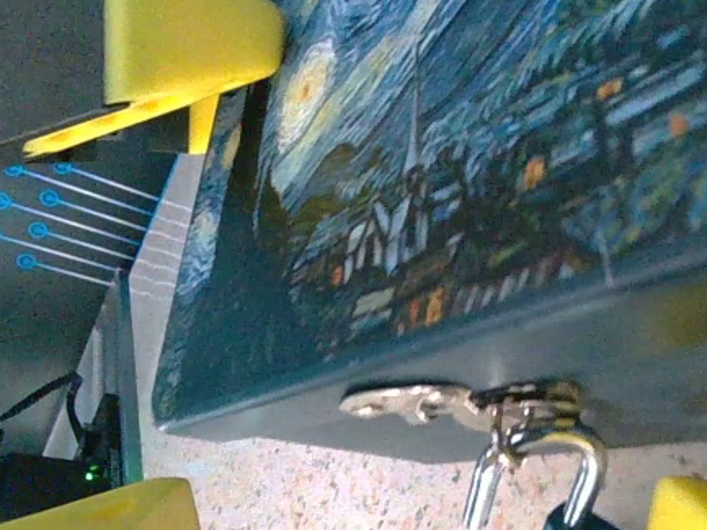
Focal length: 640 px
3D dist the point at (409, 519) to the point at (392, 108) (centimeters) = 12.6
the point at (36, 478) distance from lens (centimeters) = 42.5
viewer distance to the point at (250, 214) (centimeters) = 13.1
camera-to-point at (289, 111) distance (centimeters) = 12.9
